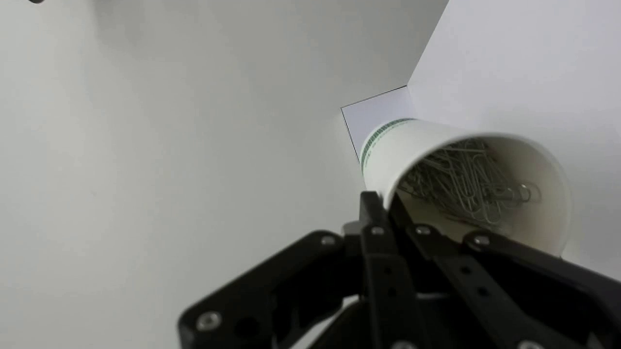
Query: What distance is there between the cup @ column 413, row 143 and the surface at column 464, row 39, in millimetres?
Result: I'd say 163 millimetres.
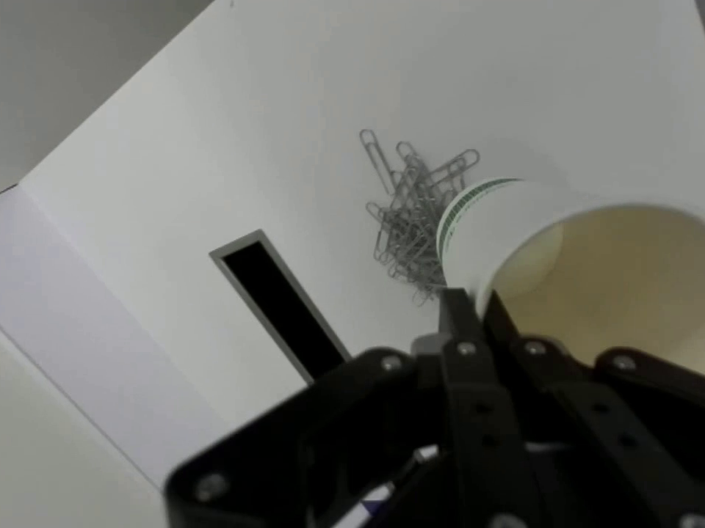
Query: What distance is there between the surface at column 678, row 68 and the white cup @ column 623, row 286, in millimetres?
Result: I'd say 131 millimetres.
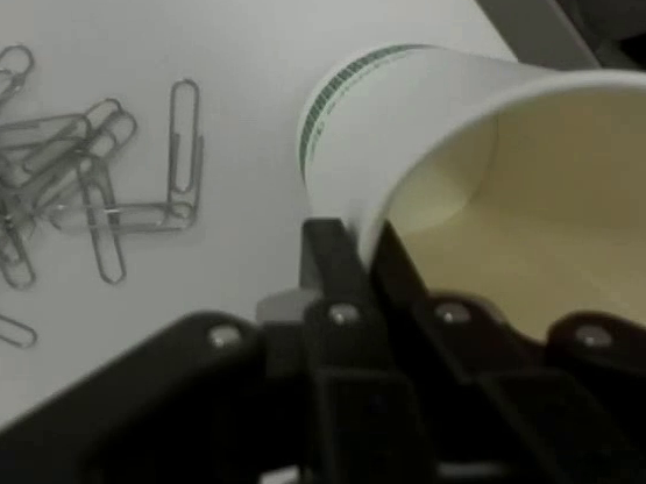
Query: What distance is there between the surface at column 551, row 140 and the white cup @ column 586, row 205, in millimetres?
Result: I'd say 20 millimetres.
